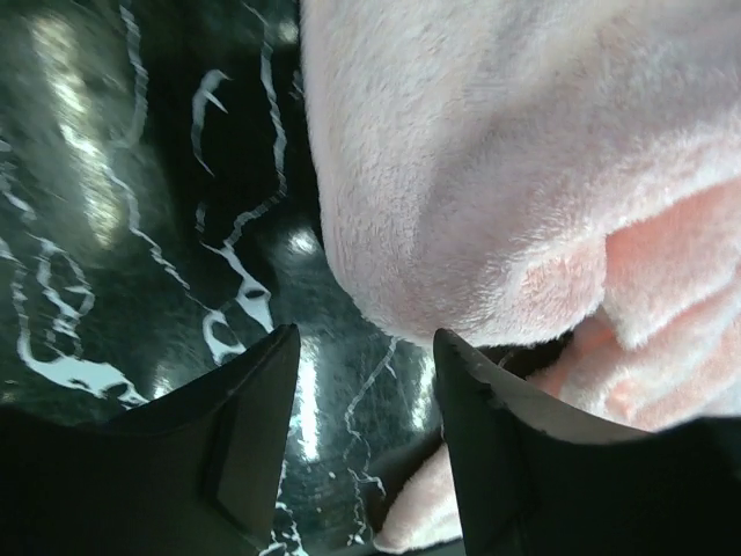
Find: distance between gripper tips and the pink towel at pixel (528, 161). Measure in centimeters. approx. 7.4 cm
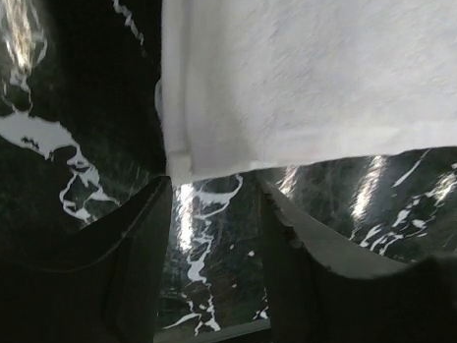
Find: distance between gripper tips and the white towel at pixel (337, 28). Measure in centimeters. approx. 7.4 cm
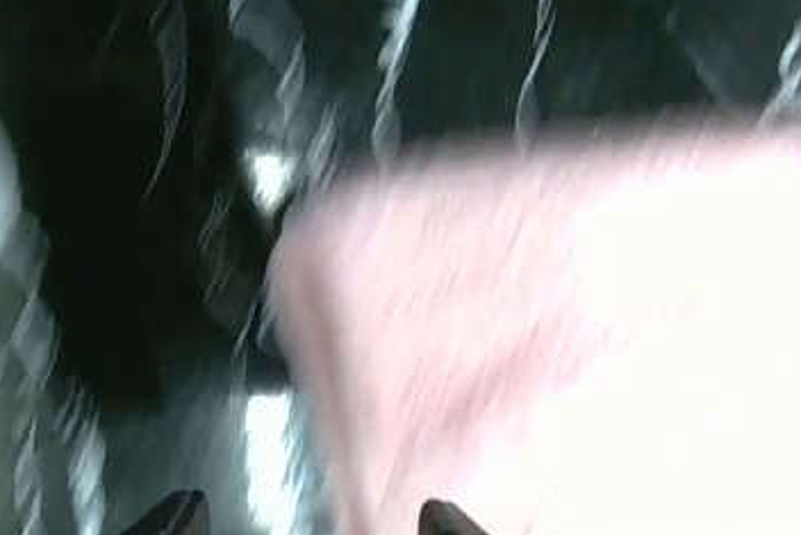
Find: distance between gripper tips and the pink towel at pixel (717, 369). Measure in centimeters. approx. 9.8 cm
